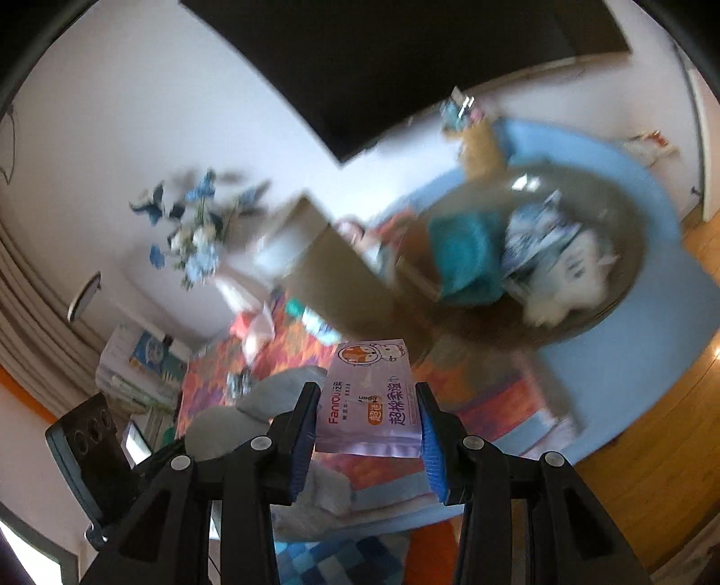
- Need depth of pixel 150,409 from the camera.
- approx. 631 mm
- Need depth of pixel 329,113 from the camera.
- approx. 371 mm
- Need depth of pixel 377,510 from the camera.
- approx. 211 mm
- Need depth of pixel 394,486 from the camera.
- approx. 217 mm
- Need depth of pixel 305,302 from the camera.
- approx. 229 mm
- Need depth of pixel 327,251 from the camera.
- approx. 200 mm
